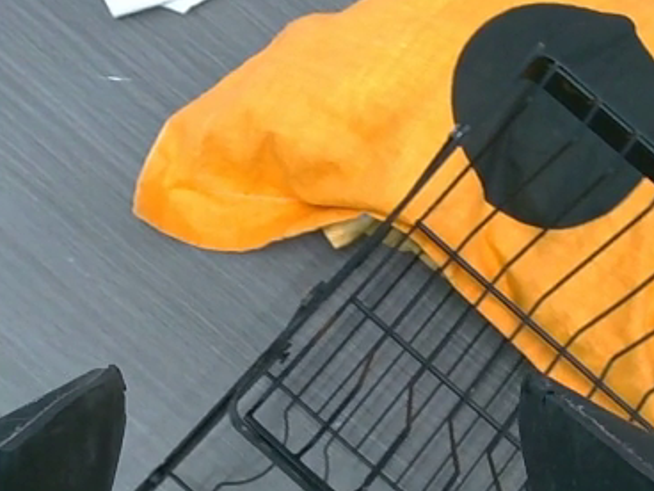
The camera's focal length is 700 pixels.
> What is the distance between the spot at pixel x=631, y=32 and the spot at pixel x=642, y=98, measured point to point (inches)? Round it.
Just about 2in.
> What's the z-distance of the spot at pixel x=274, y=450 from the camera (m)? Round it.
Its depth is about 0.24m.
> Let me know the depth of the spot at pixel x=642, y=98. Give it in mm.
The camera is 413mm from the spot at pixel x=642, y=98.
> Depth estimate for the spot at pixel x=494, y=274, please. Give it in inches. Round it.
Approximately 17in.
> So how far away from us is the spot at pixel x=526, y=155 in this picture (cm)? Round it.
42cm or so.
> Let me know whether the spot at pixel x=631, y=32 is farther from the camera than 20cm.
Yes.
